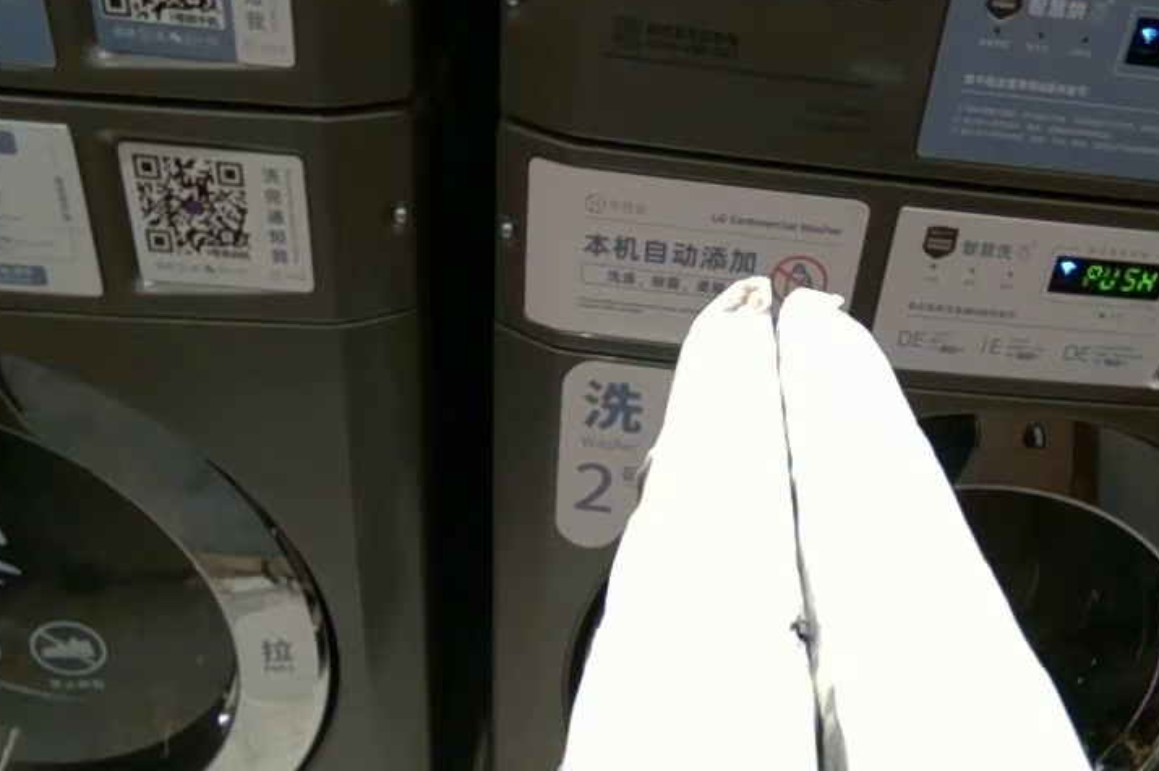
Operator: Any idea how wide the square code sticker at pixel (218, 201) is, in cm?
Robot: 10.0 cm
